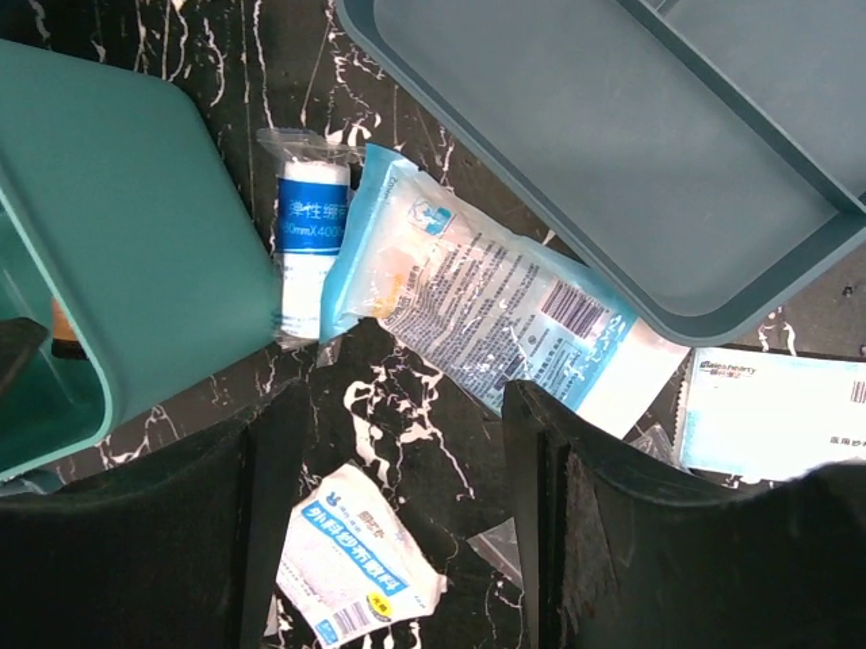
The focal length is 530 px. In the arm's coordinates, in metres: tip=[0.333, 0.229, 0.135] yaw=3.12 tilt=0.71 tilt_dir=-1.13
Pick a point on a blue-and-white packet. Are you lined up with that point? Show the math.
Blue-and-white packet: pixel (497, 310)
Where the gripper would land if lowered vertically: (486, 316)
Offset right in the picture ≈ 0.005 m
Offset up in the picture ≈ 0.003 m
Picture right, in the arm's axes = (cos(yaw), sin(yaw)) = (cos(3.12), sin(3.12)) = (-1.000, 0.022)
Picture up, in the arm's axes = (-sin(yaw), cos(yaw)) = (-0.022, -1.000)
Move = offset right × picture right + offset up × picture up = 0.005 × (-1.000, 0.022) + 0.003 × (-0.022, -1.000) = (-0.005, -0.003) m
Target = tip + move = (0.333, 0.229) + (-0.005, -0.003) = (0.328, 0.226) m
Distance to move = √((-0.005)² + (-0.003)²) = 0.006 m
Lined up (within 0.02 m)? 0.006 < 0.02, so yes
